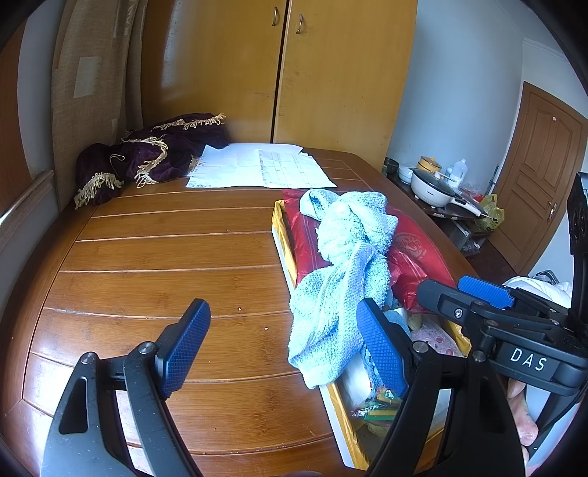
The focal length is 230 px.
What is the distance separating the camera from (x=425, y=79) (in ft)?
3.297

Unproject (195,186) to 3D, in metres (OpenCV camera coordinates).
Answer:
(-0.163, -0.101, 0.395)

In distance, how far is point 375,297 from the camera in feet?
0.426

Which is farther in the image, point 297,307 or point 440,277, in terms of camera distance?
point 440,277

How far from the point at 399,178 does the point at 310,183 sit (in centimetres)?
109.1

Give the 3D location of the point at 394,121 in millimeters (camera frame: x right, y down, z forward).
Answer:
(405, -431, 666)

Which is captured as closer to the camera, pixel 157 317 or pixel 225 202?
pixel 157 317

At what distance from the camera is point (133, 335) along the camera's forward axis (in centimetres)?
16.9

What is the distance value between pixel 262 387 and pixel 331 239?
134mm

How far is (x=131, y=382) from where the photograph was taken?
0.049 m

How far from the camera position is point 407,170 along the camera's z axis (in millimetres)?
1207

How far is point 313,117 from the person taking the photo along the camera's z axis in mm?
616

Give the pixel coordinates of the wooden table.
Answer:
(147, 257)

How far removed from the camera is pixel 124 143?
394 millimetres

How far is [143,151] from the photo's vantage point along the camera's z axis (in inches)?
14.90

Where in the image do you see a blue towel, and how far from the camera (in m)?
(342, 264), 0.148 m

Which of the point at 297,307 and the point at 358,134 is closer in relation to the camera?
the point at 297,307

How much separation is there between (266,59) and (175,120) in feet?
0.998

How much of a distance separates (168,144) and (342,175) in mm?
408

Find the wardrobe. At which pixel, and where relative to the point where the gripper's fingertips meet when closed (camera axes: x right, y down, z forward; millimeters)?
(279, 73), offset (-8, -510, 388)
